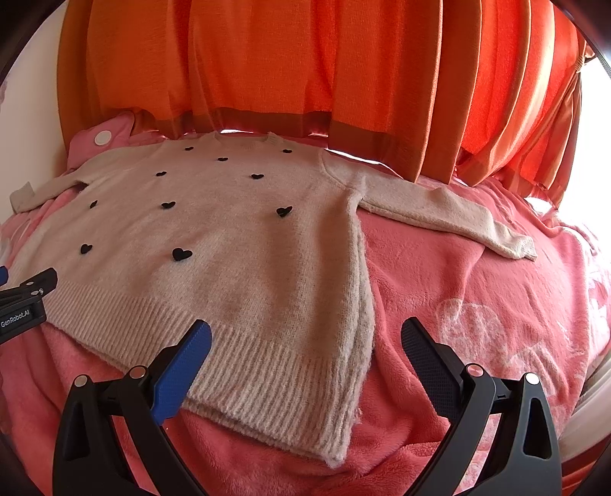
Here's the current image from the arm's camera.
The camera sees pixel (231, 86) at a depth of 42.1 cm.
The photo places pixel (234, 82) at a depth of 41.4 cm.
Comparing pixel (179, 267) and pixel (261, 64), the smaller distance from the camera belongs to pixel (179, 267).
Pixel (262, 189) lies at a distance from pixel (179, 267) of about 18.5 cm.
